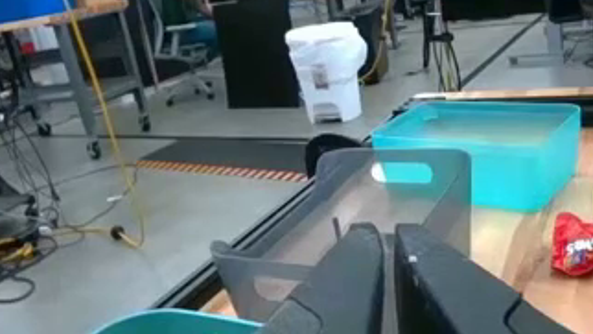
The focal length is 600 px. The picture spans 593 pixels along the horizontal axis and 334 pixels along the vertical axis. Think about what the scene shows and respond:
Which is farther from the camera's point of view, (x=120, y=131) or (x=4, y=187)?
(x=120, y=131)

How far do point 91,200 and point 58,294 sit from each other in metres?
1.030

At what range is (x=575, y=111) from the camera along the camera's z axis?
22.18 inches

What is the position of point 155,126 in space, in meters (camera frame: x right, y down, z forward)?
(-1.102, -0.323, 4.772)

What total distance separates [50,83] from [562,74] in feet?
12.938

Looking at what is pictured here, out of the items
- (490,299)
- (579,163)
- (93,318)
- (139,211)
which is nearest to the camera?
(490,299)

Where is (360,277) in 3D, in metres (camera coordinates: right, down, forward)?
(0.009, 0.015, 0.081)

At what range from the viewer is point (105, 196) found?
11.467ft

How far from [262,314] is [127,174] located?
3.512m

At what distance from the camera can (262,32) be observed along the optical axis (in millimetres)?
4342

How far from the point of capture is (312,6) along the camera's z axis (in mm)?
4666

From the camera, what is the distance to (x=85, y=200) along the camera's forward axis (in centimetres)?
349.3

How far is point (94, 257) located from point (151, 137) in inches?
72.37

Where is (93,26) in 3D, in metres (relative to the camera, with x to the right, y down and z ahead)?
(-1.462, -1.013, 4.356)

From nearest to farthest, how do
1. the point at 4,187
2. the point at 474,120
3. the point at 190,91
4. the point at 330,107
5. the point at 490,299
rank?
1. the point at 490,299
2. the point at 474,120
3. the point at 4,187
4. the point at 330,107
5. the point at 190,91

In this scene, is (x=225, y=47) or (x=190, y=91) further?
(x=190, y=91)

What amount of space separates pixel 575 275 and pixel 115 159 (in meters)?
3.908

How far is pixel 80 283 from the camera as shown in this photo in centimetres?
256.7

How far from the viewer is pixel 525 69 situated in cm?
377.7

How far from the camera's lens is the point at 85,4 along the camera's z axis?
3.985 meters

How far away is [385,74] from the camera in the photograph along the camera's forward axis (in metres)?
4.619

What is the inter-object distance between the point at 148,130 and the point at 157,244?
202.8 cm

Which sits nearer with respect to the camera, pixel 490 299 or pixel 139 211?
pixel 490 299
